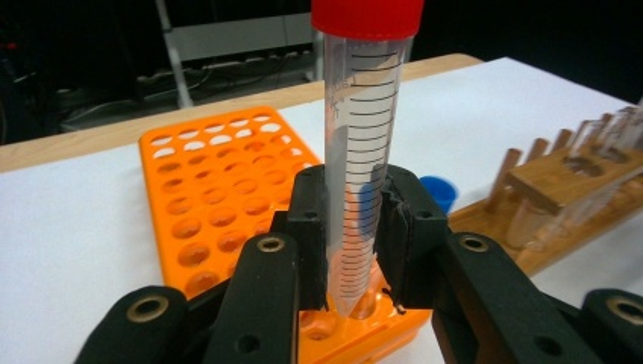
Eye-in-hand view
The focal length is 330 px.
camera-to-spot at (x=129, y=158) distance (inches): 13.2
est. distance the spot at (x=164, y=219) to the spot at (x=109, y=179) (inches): 5.7
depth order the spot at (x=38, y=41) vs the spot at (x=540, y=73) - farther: spot at (x=38, y=41)
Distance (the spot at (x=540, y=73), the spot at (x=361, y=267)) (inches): 23.7
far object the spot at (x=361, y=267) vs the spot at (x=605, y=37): spot at (x=605, y=37)
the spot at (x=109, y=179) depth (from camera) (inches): 12.2
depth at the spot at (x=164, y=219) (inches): 8.2
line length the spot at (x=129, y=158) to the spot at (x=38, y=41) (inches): 70.0
